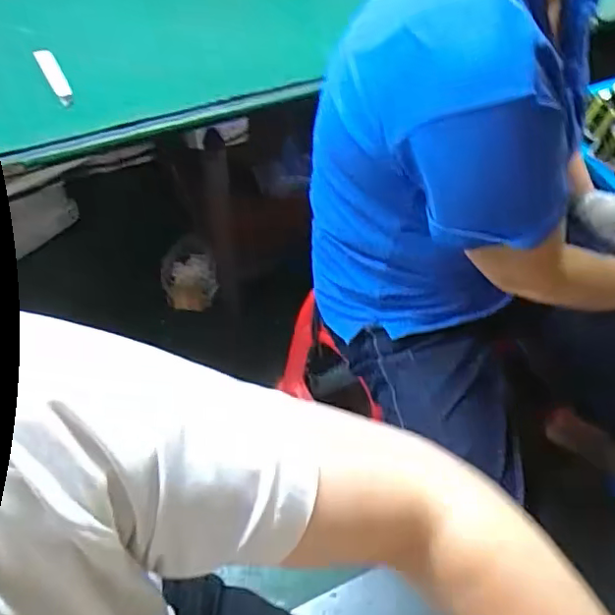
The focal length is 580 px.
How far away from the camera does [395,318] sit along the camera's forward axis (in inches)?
30.89

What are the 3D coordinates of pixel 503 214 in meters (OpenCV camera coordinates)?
(0.199, -0.094, 0.586)

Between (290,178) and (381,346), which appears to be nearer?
(381,346)

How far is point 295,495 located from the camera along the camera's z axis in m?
0.284

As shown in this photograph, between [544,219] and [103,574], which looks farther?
[544,219]

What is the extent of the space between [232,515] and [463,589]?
0.481 ft

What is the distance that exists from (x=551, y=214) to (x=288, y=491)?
1.392ft

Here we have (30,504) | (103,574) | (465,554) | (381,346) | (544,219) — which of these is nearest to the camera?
(30,504)

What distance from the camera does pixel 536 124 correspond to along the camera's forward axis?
496 millimetres

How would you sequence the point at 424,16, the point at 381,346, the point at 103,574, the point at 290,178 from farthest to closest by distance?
the point at 290,178, the point at 381,346, the point at 424,16, the point at 103,574

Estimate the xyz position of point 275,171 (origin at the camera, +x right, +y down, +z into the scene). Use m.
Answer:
(-0.079, -0.338, 1.433)

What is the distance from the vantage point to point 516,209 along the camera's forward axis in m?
0.578

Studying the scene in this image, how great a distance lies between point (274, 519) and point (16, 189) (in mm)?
741

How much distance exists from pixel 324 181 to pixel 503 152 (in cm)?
26.2

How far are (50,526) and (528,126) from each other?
18.46 inches

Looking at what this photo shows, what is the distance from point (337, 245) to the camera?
78.3cm

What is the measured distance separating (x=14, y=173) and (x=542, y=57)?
27.00 inches

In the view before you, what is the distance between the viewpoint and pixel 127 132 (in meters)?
0.814

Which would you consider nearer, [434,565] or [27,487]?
[27,487]

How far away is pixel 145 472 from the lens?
0.782ft

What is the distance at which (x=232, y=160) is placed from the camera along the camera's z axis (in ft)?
4.776

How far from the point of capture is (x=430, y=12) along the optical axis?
489 millimetres

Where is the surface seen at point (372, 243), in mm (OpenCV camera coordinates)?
(82, -81, 724)
